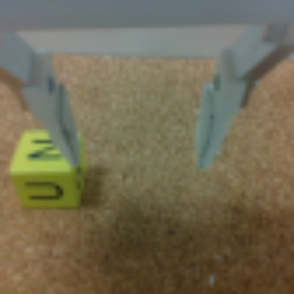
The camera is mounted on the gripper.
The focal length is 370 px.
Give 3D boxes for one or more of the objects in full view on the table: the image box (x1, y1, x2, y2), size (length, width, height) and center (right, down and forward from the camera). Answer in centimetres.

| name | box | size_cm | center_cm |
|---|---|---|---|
| yellow letter cube | [10, 130, 88, 206] | [5.4, 5.0, 3.5] | [-6.7, 0.9, 23.4] |

